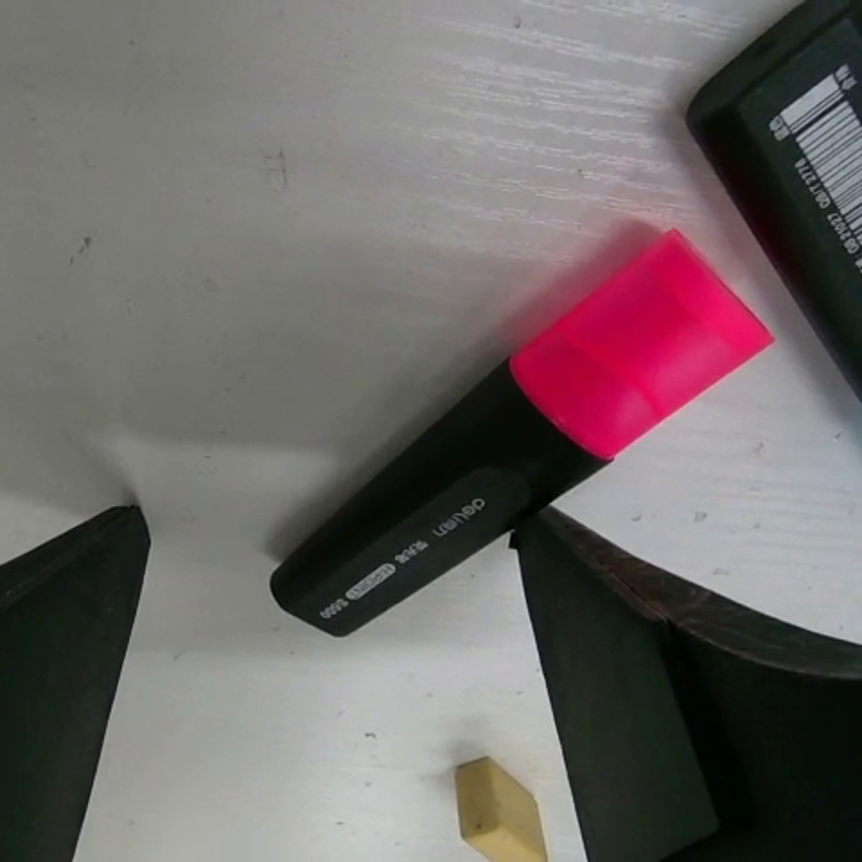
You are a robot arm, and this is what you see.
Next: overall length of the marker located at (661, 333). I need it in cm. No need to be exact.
10 cm.
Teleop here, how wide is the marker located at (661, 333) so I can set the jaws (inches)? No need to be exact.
1 in.
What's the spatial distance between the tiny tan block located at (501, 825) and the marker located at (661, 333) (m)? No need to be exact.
0.15 m.
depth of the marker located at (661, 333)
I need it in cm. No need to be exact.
11 cm.
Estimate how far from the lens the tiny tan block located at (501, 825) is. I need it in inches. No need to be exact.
8 in.
